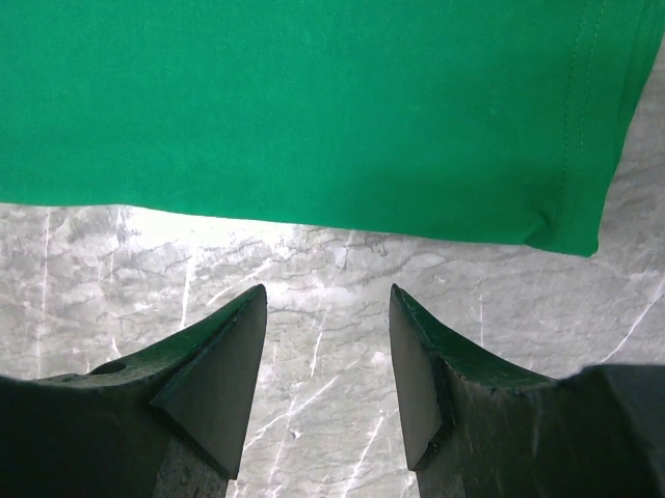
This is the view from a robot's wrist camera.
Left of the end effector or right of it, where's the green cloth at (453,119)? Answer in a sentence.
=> The side of the gripper that the green cloth at (453,119) is on is the right.
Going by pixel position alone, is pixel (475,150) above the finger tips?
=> Yes.
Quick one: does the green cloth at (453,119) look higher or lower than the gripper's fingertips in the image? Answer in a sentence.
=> In the image, the green cloth at (453,119) appears higher than the gripper's fingertips.
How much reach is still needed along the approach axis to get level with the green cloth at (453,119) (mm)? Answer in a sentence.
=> To be level with the green cloth at (453,119), the gripper must still advance 72mm.
